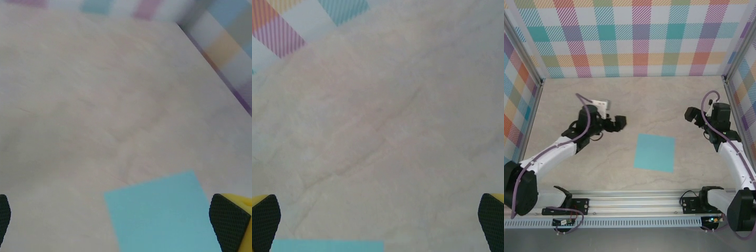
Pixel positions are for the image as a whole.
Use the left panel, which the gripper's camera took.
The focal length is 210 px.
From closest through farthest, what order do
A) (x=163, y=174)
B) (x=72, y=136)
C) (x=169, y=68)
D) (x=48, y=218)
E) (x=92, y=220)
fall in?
(x=48, y=218) < (x=92, y=220) < (x=72, y=136) < (x=163, y=174) < (x=169, y=68)

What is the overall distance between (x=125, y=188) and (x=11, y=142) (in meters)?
0.17

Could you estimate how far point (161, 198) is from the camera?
32.8cm

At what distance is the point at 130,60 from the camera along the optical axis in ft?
1.59

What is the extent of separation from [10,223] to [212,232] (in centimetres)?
30.6

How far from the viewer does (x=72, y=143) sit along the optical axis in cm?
30.0

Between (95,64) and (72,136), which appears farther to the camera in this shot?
(95,64)

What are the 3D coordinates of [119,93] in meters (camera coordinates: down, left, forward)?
(-0.065, 0.013, 0.407)

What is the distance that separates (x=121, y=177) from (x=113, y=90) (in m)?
0.17

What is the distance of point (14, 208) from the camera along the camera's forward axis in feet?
0.73

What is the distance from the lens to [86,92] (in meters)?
0.37

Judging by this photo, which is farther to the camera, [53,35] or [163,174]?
[53,35]

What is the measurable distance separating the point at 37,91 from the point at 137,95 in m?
0.20

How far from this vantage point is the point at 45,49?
372 mm

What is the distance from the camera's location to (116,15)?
0.56 metres

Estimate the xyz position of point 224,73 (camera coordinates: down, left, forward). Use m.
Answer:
(-0.178, -0.334, 0.728)

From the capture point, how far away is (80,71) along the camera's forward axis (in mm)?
386

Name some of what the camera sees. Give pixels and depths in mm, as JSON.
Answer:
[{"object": "sheet", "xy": [162, 213], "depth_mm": 315}]
